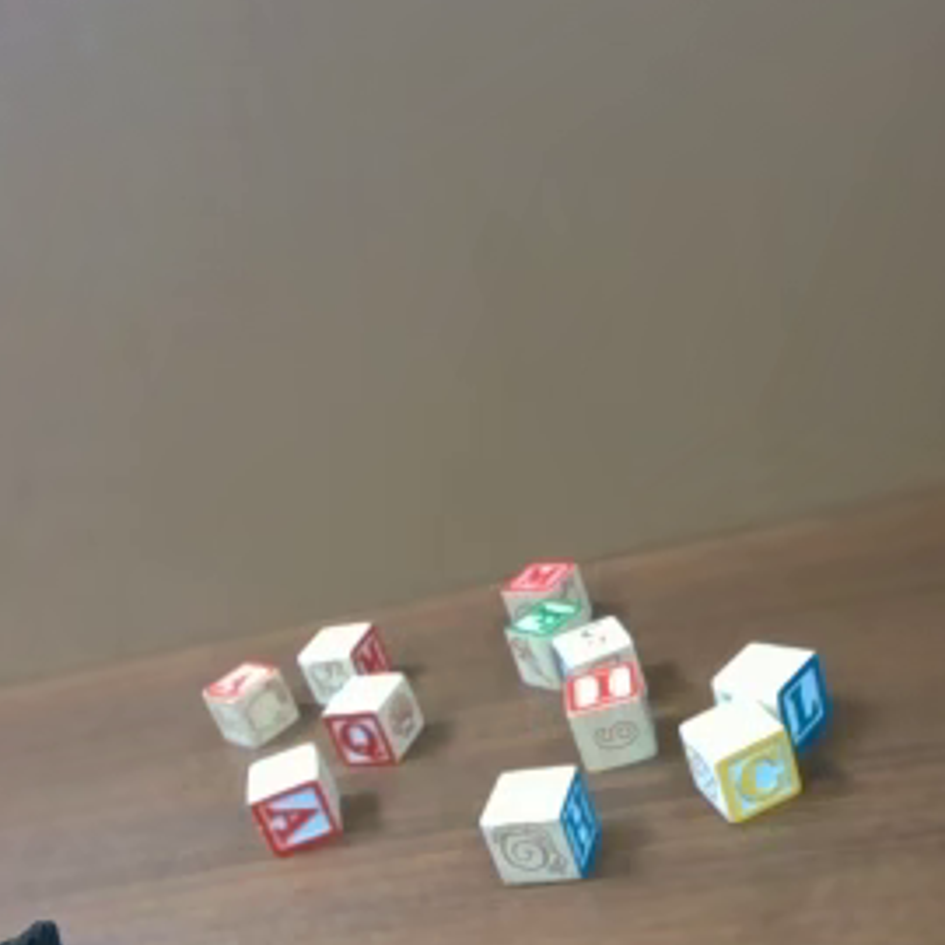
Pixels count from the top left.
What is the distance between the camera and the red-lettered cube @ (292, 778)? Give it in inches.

Around 18.1 in.

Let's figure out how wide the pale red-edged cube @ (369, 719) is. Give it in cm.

Around 4.0 cm.

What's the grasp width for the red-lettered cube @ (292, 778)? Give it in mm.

Around 33 mm.

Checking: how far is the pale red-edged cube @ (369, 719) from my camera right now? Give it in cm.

Around 50.1 cm.

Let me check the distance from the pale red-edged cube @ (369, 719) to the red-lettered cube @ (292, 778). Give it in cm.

Around 5.1 cm.

